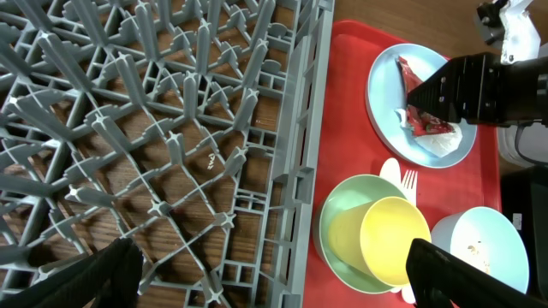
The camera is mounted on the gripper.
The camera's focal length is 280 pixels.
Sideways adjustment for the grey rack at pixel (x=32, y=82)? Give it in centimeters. Left: 22.8 cm
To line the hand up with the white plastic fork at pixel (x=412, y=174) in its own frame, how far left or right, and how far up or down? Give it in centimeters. Right: 18.2 cm and down: 11.3 cm
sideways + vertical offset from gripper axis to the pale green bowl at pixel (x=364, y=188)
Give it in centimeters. Right: 10.1 cm and down: 9.9 cm
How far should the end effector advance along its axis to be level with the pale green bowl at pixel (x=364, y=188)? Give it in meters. 0.193 m
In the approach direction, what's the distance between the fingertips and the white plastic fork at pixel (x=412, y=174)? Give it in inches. 9.7 in
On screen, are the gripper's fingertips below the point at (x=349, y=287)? No
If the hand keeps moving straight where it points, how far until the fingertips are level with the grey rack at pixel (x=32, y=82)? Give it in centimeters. 19.2 cm
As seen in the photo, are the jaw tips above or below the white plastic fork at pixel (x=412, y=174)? Below
